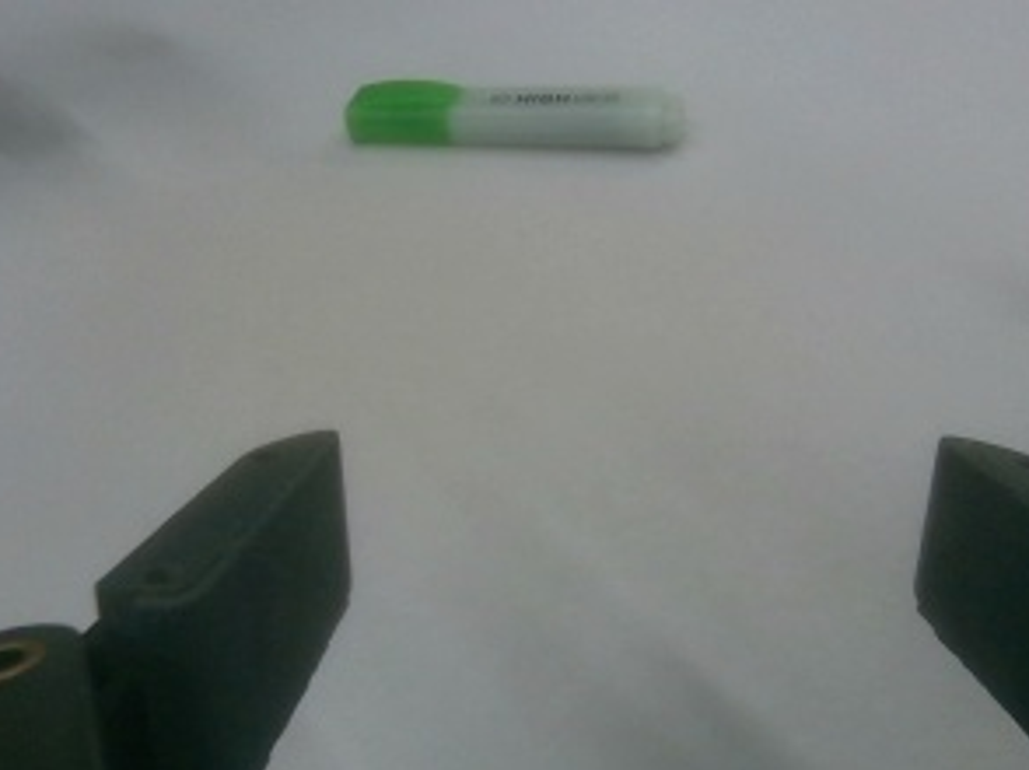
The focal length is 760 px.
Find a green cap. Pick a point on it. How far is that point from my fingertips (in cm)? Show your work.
Where the fingertips would meet: pixel (622, 479), depth: about 11.2 cm
Green cap: pixel (397, 110), depth: about 27.1 cm
Forward = object depth - fingertip depth = 27.1 - 11.2 = 15.9 cm
Right of the fingertips: about -6.8 cm
Down from the fingertips: about -12.0 cm
Distance = sqrt(forward^2 + right^2 + down^2) = sqrt(15.9^2 + (-6.8)^2 + (-12.0)^2) = 21.0 cm
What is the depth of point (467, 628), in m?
0.155
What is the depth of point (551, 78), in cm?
30.3
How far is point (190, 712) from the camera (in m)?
0.063
